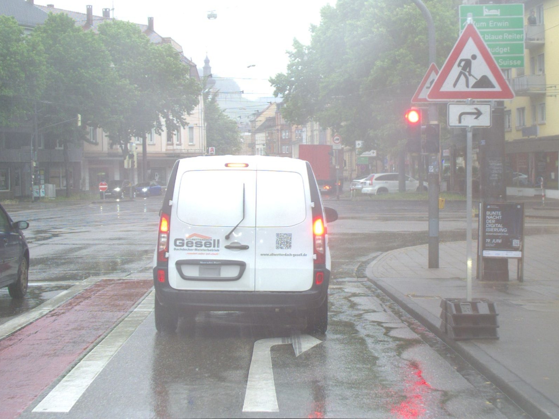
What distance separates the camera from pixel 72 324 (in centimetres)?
1320

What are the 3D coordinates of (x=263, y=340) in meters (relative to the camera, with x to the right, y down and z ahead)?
(-0.15, 1.24, 11.36)

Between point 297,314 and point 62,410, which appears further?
point 297,314

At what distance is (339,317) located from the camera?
11.3m

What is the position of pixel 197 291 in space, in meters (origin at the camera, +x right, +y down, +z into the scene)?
(-0.78, 0.77, 11.39)

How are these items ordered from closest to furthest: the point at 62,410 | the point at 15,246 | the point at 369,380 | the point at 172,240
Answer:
the point at 62,410 < the point at 369,380 < the point at 172,240 < the point at 15,246

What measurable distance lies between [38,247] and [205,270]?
261cm

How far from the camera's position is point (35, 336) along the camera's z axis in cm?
1200

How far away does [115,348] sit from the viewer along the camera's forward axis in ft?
36.5

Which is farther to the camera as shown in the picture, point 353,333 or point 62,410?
point 353,333

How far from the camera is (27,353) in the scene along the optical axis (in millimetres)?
10829

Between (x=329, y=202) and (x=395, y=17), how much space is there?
845 cm

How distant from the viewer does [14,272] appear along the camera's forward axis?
14.4 m

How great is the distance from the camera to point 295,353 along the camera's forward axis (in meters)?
11.3

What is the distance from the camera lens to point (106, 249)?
11347mm

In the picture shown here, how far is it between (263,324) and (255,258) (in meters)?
0.62

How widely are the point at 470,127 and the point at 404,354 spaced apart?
220 cm

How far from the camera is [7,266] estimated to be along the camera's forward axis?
42.7ft

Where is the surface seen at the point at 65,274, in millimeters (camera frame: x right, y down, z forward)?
(-2032, 611, 11330)

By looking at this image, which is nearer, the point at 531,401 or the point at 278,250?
the point at 531,401

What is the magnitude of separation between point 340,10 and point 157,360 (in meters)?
9.80

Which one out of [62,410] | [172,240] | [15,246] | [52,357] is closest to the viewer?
[62,410]

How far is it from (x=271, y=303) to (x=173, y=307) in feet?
3.06
